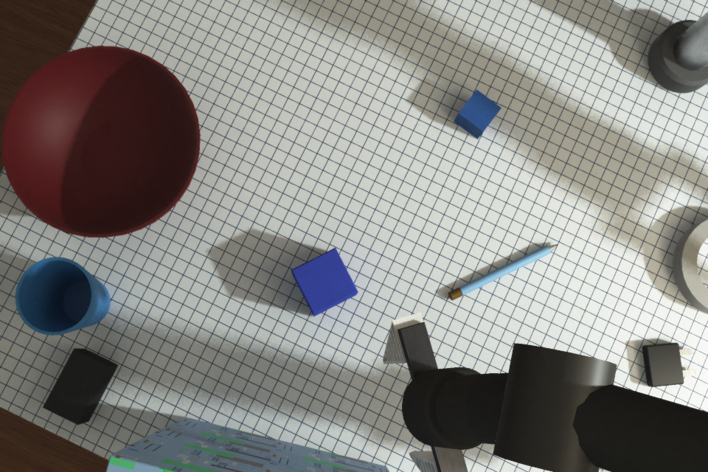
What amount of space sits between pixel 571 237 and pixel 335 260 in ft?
0.864

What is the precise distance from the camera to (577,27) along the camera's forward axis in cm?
95.3

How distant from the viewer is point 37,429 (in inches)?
59.15

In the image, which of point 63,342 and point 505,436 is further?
point 63,342

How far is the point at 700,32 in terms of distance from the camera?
2.793 ft

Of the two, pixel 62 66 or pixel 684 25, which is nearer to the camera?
pixel 62 66

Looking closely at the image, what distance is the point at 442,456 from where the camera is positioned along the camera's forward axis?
0.648 meters

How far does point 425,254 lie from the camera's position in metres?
0.912

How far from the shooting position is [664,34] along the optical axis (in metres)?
0.922

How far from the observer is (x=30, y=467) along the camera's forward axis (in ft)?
4.899

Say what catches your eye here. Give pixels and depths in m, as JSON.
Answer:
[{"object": "cup", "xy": [60, 297], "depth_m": 0.879}, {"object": "cube", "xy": [477, 114], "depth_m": 0.901}]

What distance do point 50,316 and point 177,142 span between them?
22.0cm

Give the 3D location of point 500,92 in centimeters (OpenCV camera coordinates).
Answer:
(16.2, -15.9, 93.9)

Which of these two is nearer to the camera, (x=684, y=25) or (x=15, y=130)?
(x=15, y=130)

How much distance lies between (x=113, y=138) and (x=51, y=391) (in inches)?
10.69

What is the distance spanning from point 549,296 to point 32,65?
1.125 metres

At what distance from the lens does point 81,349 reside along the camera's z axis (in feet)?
2.820

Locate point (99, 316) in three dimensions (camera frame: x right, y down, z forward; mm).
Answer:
(-255, 80, 848)
